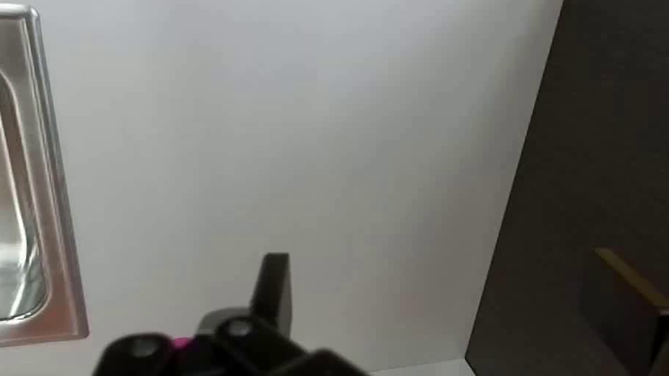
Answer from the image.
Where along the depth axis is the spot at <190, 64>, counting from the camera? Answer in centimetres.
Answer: 52.5 centimeters or so.
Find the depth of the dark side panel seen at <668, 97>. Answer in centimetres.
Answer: Depth: 48.6 centimeters.
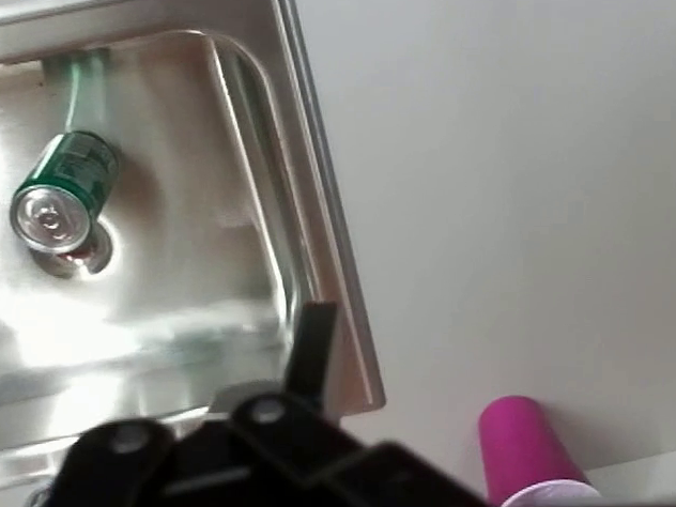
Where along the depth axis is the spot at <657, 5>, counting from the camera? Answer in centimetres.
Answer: 51.2 centimeters or so.
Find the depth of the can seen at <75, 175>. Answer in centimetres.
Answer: Depth: 57.6 centimeters.
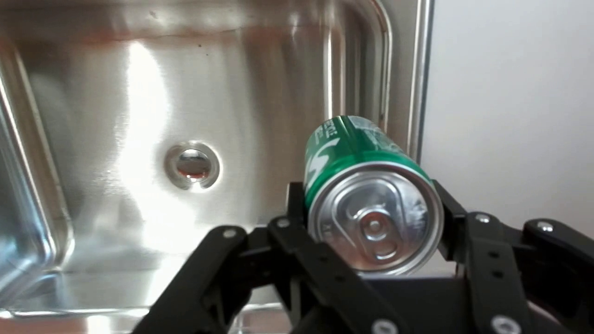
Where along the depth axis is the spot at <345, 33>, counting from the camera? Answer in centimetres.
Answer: 33.7 centimeters or so.
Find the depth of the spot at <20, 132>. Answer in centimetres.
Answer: Depth: 37.2 centimeters.
